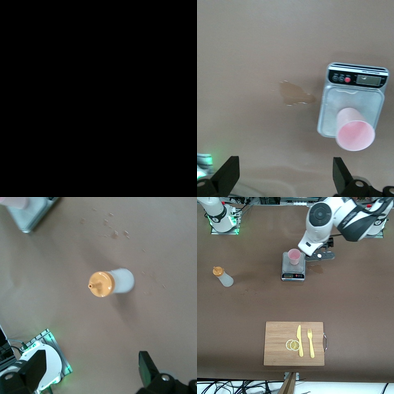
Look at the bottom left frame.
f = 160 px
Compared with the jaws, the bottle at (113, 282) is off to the right.
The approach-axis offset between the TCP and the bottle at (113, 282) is 6.9 in.
